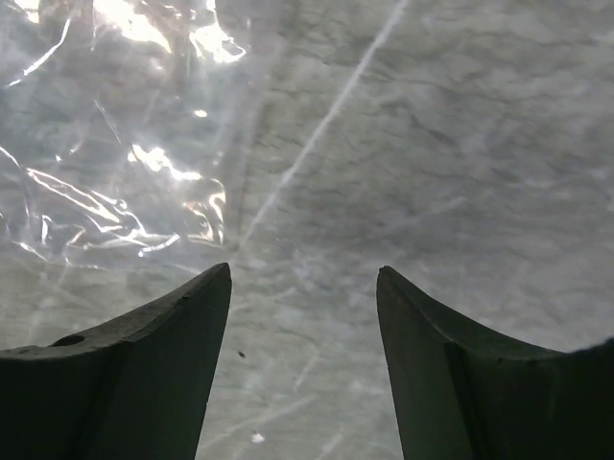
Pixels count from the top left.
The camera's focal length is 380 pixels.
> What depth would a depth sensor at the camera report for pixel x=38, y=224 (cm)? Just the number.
20.5
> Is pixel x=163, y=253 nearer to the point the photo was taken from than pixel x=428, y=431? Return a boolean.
False
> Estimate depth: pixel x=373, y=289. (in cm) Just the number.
22.0
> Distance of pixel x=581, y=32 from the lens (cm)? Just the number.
17.4
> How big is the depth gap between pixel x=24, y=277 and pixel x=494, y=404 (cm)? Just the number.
16.3
